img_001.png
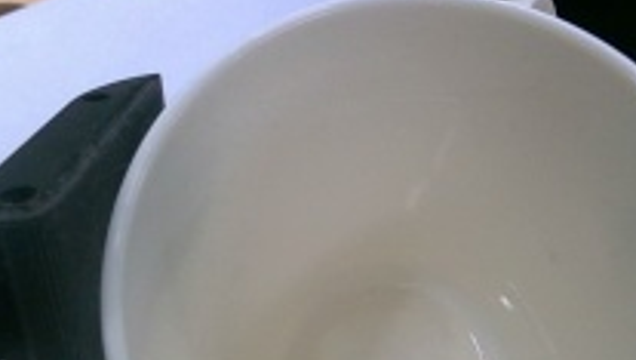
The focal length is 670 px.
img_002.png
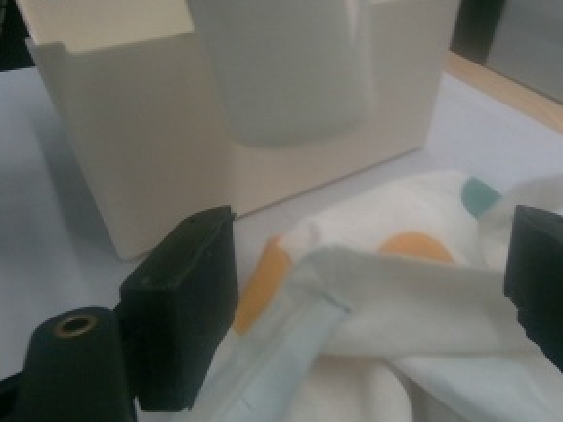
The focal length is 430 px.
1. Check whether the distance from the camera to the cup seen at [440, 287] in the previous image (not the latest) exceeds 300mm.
nope
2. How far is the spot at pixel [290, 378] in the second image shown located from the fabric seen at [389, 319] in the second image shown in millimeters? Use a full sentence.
The 3D distance between the spot at pixel [290, 378] in the second image shown and the fabric seen at [389, 319] in the second image shown comes to 55mm.
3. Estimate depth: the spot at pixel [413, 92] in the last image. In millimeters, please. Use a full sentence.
In camera coordinates, the spot at pixel [413, 92] in the last image has a depth of 338mm.
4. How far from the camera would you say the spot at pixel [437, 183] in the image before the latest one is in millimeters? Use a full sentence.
The spot at pixel [437, 183] in the image before the latest one appears at a camera distance of 113mm.
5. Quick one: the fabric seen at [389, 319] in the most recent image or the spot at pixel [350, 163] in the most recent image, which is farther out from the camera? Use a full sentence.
Out of the spot at pixel [350, 163] in the most recent image and the fabric seen at [389, 319] in the most recent image, the one further from the camera is the spot at pixel [350, 163] in the most recent image.
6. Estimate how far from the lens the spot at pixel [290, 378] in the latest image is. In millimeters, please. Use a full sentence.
The photo places the spot at pixel [290, 378] in the latest image at a depth of 185mm.
